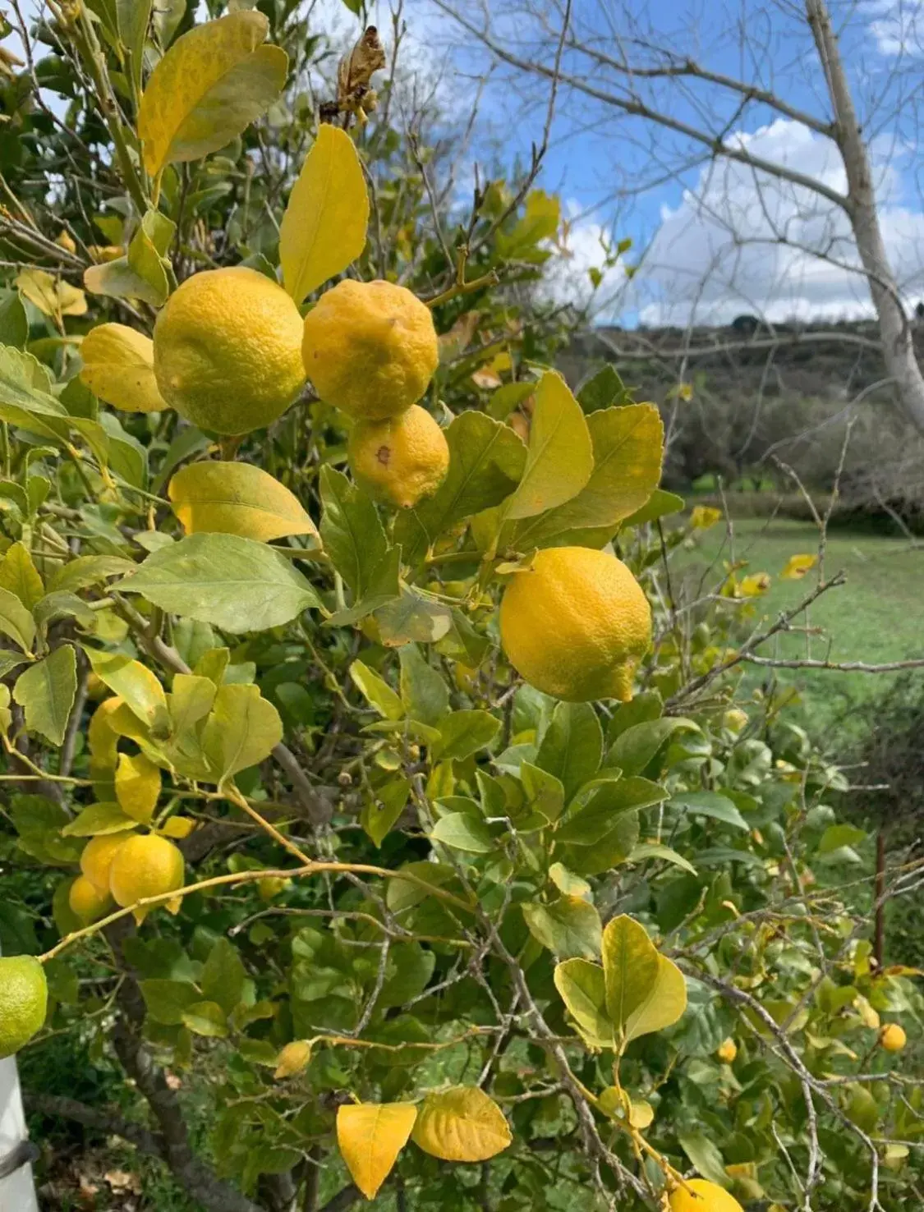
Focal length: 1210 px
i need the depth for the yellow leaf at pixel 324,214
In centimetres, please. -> 55.2 cm
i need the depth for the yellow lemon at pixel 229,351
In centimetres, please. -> 53.1 cm
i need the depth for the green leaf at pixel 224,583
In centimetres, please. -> 52.9 cm
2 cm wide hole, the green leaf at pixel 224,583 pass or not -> no
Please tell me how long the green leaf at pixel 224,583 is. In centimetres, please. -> 8.6 cm
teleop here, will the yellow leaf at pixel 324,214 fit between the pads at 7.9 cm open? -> yes
